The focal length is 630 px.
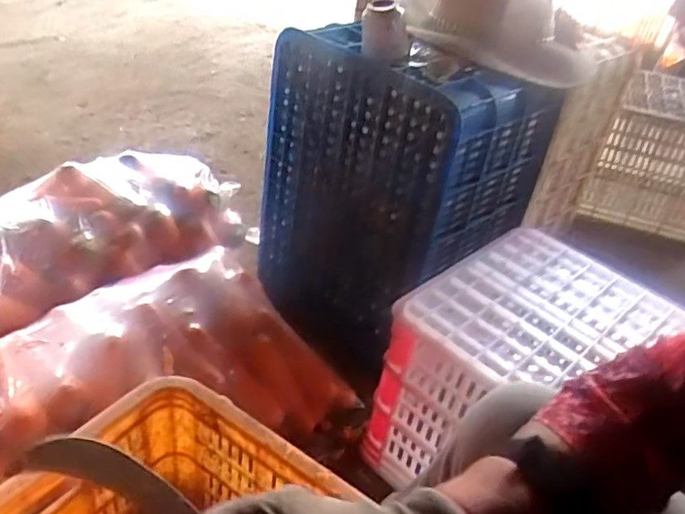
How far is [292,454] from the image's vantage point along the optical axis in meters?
0.59

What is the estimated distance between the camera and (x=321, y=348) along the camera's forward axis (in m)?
1.08

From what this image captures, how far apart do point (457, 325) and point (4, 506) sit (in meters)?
0.52

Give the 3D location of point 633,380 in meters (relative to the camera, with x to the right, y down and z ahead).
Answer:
(0.170, 0.072, 0.366)

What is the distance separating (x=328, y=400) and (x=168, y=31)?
6.029 ft

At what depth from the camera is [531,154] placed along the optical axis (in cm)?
99.6

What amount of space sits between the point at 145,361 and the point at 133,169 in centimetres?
42.0

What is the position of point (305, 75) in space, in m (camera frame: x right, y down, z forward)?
(-0.056, -0.273, 0.948)

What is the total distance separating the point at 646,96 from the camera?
1623 mm

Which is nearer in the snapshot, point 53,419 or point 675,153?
point 53,419

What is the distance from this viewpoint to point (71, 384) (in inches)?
29.49

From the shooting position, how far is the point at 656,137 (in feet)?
4.93

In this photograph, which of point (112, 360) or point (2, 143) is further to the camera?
point (2, 143)

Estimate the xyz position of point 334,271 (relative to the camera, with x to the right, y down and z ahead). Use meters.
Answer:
(-0.014, 0.025, 1.077)

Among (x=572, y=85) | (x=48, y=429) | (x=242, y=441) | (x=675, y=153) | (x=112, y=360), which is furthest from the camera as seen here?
(x=675, y=153)

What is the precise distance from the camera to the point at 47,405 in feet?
2.34

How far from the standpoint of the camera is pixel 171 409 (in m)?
0.66

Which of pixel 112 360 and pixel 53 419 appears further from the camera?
pixel 112 360

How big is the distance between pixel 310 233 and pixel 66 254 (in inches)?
15.21

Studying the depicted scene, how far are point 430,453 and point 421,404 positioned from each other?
0.07 m

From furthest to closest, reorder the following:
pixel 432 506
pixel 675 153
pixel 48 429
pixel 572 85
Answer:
pixel 675 153 > pixel 572 85 > pixel 48 429 > pixel 432 506

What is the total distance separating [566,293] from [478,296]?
0.13 m

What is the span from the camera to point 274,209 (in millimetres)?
1105
